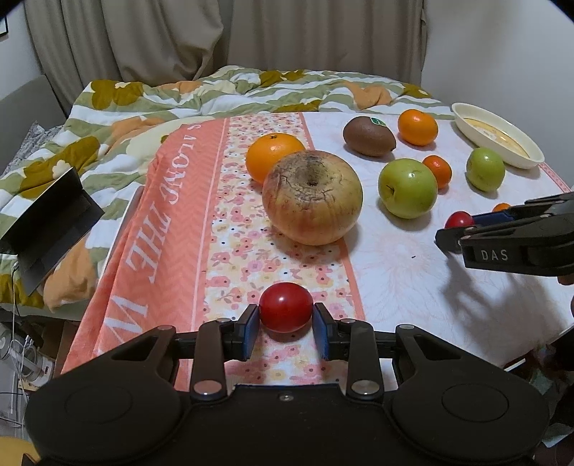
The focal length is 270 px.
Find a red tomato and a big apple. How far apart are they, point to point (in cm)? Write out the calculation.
Red tomato: at (286, 304), depth ≈ 14.3 cm
Big apple: at (407, 183), depth ≈ 19.8 cm
Offset across the image ≈ 12.9 cm
Depth offset = 19.8 − 14.3 = 5.5 cm
Distance = √(offset across the image² + depth offset²) = √(12.9² + 5.5²) = 14.0 cm
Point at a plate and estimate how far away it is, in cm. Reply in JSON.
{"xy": [487, 130], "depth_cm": 37.8}
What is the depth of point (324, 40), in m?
1.114
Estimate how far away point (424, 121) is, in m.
0.292
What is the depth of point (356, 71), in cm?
128.8
